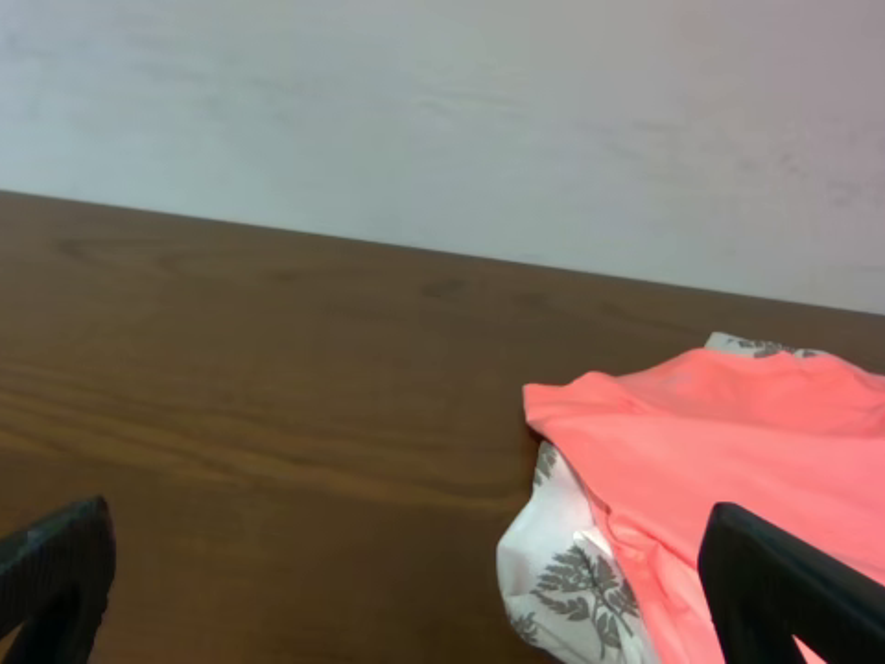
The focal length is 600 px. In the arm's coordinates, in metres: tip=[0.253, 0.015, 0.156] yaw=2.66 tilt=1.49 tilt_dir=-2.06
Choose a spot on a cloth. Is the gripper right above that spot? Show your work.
Cloth: pixel (850, 452)
Where the gripper would land: below the image
Offset right in the image ≈ 0.260 m
Offset up in the image ≈ 0.196 m
Image right, in the arm's axes = (cos(yaw), sin(yaw)) = (cos(2.66), sin(2.66)) = (-0.886, 0.463)
Image up, in the arm's axes = (-sin(yaw), cos(yaw)) = (-0.463, -0.886)
Move = offset right × image right + offset up × image up = 0.260 × (-0.886, 0.463) + 0.196 × (-0.463, -0.886) = (-0.321, -0.053) m
Goal = tip + move = (0.253, 0.015) + (-0.321, -0.053) = (-0.068, -0.038) m
Length of the move = √((-0.321)² + (-0.053)²) = 0.325 m
Lined up (within 0.02 m)? 0.325 ≥ 0.02, so no
